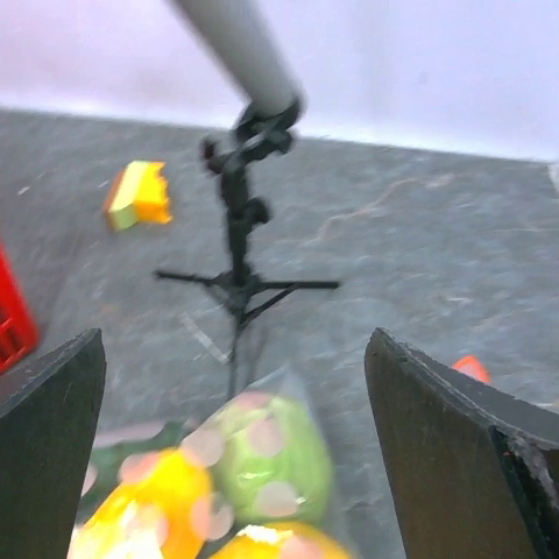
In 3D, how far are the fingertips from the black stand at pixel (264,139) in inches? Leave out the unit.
8

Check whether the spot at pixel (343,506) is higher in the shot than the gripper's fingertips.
no

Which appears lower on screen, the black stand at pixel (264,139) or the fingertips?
the fingertips

